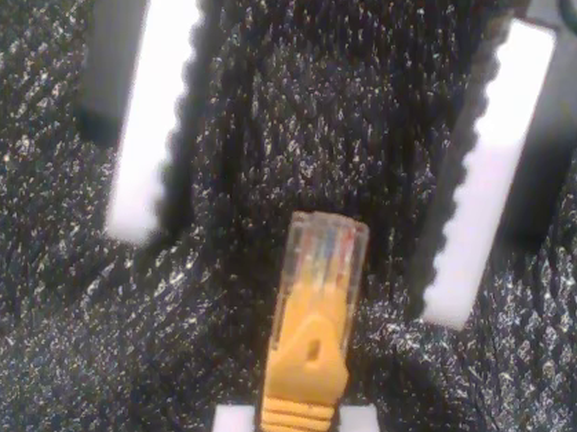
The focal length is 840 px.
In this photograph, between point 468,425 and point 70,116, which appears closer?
point 468,425

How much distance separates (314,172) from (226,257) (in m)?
0.051

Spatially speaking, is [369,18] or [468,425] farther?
[369,18]

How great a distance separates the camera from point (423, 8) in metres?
0.364

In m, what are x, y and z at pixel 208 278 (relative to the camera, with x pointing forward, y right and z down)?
(0.347, -0.033, 0.026)

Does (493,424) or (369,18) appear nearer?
(493,424)

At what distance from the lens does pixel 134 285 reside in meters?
0.348

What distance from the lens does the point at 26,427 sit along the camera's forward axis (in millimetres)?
338

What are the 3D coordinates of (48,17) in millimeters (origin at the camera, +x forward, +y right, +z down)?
(372, -104, -86)

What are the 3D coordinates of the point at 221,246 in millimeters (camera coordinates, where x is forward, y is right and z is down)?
(349, -28, 13)

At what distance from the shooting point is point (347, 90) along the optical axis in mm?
358

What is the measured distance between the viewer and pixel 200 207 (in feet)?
1.156

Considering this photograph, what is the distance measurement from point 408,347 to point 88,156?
0.513ft

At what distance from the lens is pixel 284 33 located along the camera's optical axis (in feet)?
1.195

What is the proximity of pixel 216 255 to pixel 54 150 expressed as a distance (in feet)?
0.274

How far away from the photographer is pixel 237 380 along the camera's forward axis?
1.111 feet

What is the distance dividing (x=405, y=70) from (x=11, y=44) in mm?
170

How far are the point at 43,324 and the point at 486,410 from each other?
0.184m

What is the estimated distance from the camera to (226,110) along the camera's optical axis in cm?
35.9

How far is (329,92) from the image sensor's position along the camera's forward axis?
358 millimetres

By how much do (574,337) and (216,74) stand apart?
0.605ft
